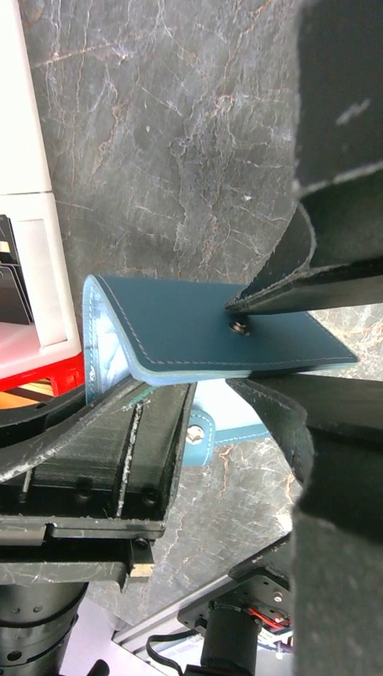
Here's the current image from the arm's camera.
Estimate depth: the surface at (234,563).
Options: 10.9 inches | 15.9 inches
15.9 inches
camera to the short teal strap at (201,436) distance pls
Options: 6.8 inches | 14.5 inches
6.8 inches
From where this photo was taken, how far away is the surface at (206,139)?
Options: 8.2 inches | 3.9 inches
8.2 inches
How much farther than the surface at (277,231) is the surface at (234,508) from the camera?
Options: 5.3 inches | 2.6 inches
5.3 inches
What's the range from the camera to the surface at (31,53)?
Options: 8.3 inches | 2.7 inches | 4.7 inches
8.3 inches
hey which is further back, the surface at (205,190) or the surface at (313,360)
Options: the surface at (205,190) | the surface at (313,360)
the surface at (205,190)
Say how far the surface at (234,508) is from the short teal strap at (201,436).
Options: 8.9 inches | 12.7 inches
8.9 inches
